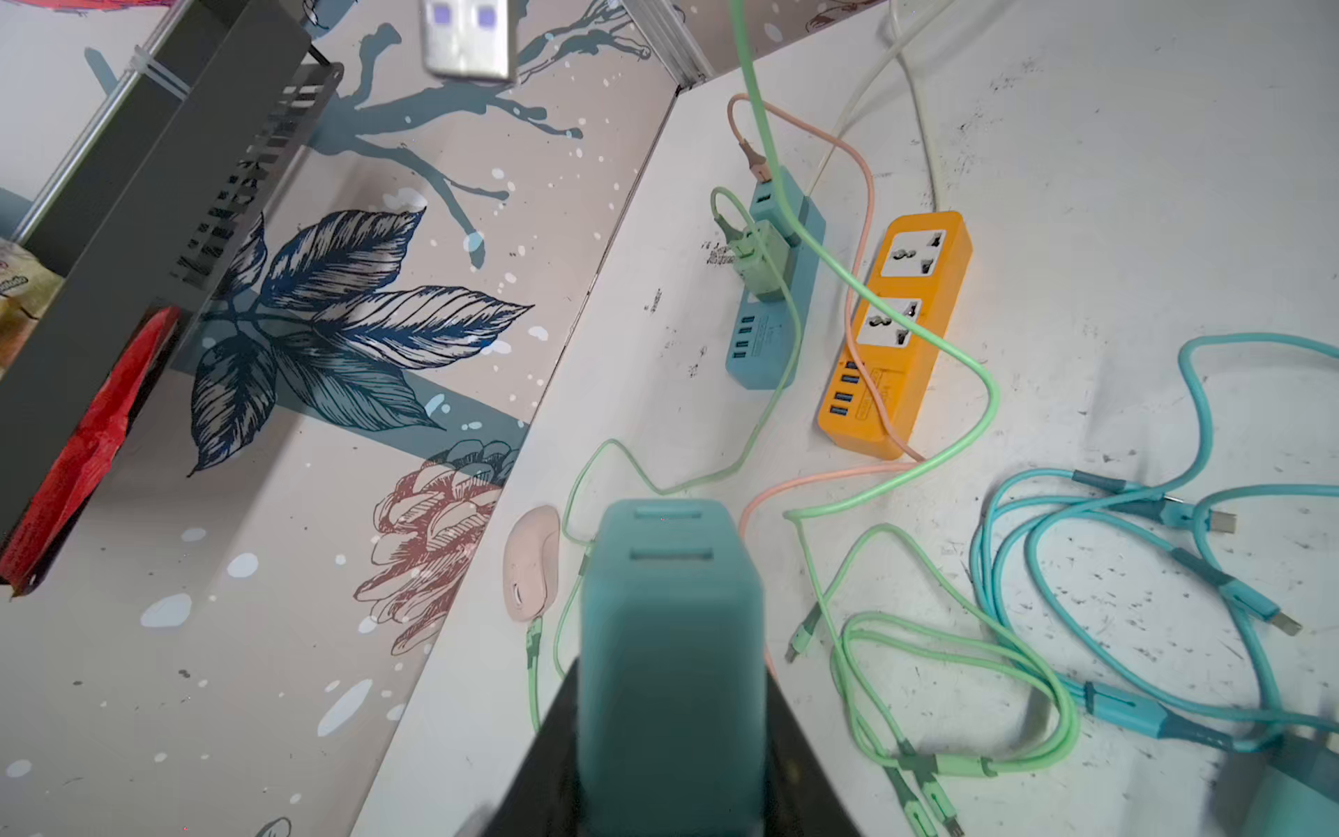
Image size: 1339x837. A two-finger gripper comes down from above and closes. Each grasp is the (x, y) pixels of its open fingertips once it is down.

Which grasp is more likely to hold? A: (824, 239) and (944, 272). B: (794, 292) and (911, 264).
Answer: B

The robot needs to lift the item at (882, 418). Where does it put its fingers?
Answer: [[791, 280], [859, 248]]

